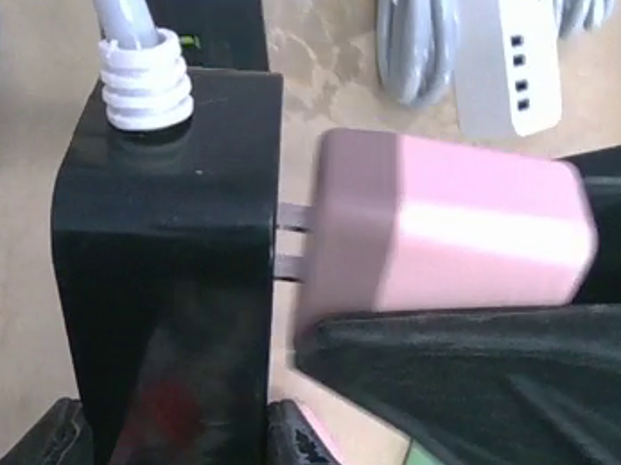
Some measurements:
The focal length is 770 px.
Between the black socket strip and the image centre, which has the smaller pixel x-coordinate, the centre or the object? The object.
In a mirrored copy of this image, which would be further left, the plug or the black socket strip? The plug.
If the picture were mirrored horizontally, on which side of the socket block at pixel (171,315) would the plug show up, left or right? Left.
